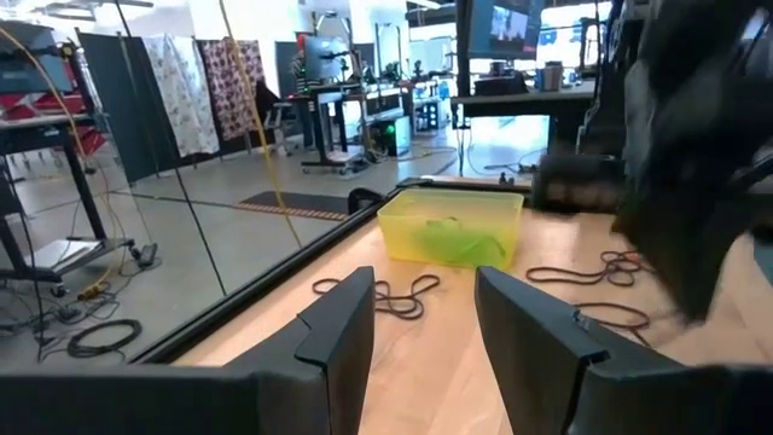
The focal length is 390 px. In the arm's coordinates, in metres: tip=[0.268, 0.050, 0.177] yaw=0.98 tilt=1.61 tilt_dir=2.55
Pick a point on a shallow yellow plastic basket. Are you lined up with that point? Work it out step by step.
Shallow yellow plastic basket: at (447, 227)
Spot straight below the gripper: below the picture
Gap right in the picture ≈ 0.053 m
Gap up in the picture ≈ 0.375 m
Picture right, in the arm's axes = (cos(yaw), sin(yaw)) = (cos(0.98), sin(0.98)) = (0.557, 0.830)
Picture up, in the arm's axes = (-sin(yaw), cos(yaw)) = (-0.830, 0.557)
Move = gap right × picture right + gap up × picture up = 0.053 × (0.557, 0.830) + 0.375 × (-0.830, 0.557) = (-0.282, 0.253) m
Goal = tip + move = (0.268, 0.050) + (-0.282, 0.253) = (-0.014, 0.303) m
Length of the move = √((-0.282)² + 0.253²) = 0.379 m
Lined up (within 0.02 m)? 0.379 ≥ 0.02, so no
